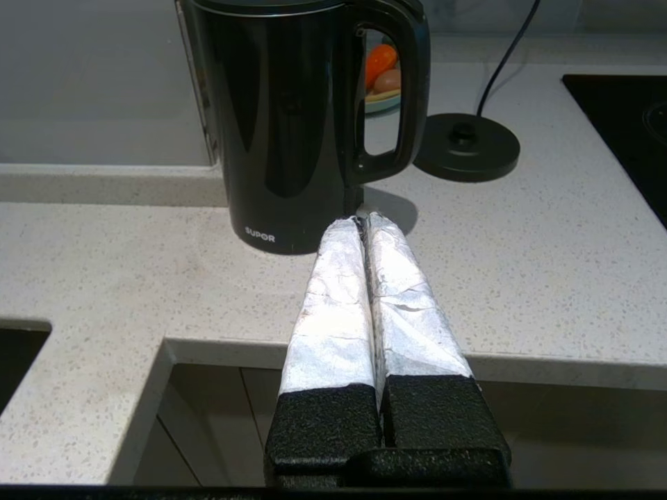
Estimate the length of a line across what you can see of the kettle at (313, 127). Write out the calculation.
Real span ≈ 17.2 cm
Edges: (215, 127), (423, 127)
Apparent span = 423 − 215 = 208 px
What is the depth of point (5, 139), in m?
0.47
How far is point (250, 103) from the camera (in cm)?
34.1
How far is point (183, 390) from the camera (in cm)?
43.4
